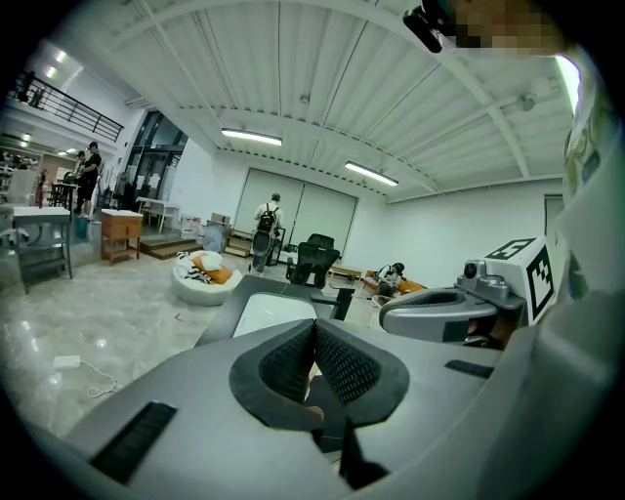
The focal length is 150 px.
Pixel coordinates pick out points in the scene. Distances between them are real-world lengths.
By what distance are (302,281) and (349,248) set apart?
333.7 cm

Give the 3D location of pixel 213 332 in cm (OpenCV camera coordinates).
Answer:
(-29.9, 24.7, 35.9)

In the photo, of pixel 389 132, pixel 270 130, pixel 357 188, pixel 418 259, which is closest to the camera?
pixel 389 132

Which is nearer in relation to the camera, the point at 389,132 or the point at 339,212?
the point at 389,132

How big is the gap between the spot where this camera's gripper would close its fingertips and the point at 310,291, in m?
0.796

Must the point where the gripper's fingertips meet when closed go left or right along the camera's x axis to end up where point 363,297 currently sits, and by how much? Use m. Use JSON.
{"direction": "right", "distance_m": 1.244}

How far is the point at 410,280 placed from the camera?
3.243 metres

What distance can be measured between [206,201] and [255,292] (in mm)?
4908

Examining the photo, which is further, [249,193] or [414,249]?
[249,193]

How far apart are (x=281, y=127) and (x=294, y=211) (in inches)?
103.92

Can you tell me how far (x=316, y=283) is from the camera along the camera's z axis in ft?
6.498

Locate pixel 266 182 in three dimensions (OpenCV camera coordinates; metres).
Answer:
(-1.528, -2.210, 4.430)

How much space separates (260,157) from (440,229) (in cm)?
542.7

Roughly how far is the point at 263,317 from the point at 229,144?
495.9 cm

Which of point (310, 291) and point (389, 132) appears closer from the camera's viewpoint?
point (310, 291)

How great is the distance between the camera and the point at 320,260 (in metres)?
1.892

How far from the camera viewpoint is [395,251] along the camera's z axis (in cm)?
418.2

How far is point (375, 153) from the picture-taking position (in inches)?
97.46

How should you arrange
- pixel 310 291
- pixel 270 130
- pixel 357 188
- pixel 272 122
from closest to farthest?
1. pixel 310 291
2. pixel 272 122
3. pixel 270 130
4. pixel 357 188

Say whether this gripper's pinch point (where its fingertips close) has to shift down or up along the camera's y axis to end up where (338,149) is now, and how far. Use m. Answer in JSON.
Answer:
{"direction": "up", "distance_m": 2.344}

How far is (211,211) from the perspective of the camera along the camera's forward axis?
4.110m

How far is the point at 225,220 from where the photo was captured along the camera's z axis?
416.9 centimetres

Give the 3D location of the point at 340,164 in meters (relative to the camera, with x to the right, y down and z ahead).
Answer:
(0.740, -2.342, 3.675)

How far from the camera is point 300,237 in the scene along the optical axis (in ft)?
15.650

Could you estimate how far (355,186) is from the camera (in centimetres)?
471.0

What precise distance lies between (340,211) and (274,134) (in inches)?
118.96

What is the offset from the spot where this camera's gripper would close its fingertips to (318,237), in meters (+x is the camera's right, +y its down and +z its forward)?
(0.062, -0.206, 1.714)
